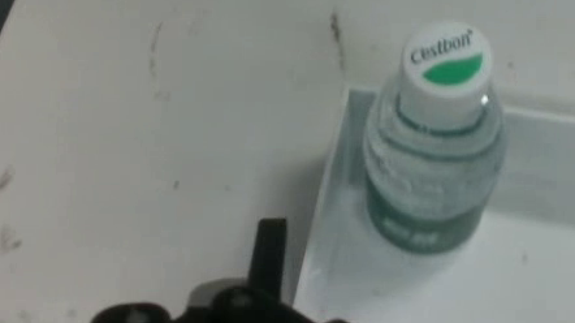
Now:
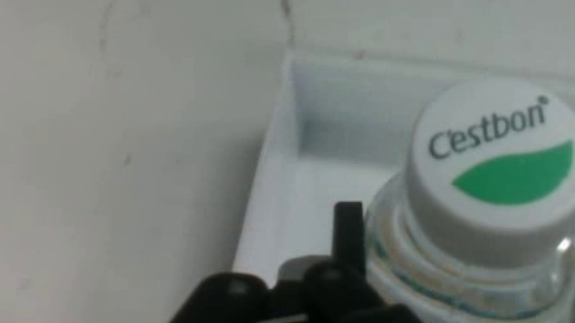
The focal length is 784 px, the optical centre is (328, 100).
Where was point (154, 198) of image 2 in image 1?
[203, 225]
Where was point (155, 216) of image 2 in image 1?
[204, 244]
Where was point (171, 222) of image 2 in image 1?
[220, 249]
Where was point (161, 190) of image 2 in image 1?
[211, 217]
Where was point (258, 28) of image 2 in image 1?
[307, 52]
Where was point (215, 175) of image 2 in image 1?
[264, 202]
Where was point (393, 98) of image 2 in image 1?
hidden
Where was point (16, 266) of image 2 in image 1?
[65, 291]
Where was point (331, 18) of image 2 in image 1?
[381, 45]
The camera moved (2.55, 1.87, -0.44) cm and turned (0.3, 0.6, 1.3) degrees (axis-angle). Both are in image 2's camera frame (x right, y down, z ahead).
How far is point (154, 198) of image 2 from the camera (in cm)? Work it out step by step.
Match in image 1: (203, 225)
Lens distortion: small
With the camera's turn undone = (203, 225) rotated by (-0.3, -0.6, -1.3) degrees = (197, 232)
Disparity in x = 197 - 154 = 43 px
Pixels from centre = 197 - 328 = -131 px
Depth = (focal length * move right - pixels from centre * move ahead) / disparity = (784 * 2.55 - (-131) * (-0.44)) / 43 = (1999.2 - 57.64) / 43 = 1941.56 / 43 = 45.2 cm
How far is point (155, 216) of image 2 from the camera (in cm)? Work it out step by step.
Match in image 1: (204, 244)
Lens distortion: small
With the camera's turn undone = (204, 244) rotated by (-0.3, -0.6, -1.3) degrees = (199, 251)
Disparity in x = 199 - 155 = 44 px
Pixels from centre = 199 - 328 = -129 px
Depth = (focal length * move right - pixels from centre * move ahead) / disparity = (784 * 2.55 - (-129) * (-0.44)) / 44 = (1999.2 - 56.76) / 44 = 1942.44 / 44 = 44.1 cm
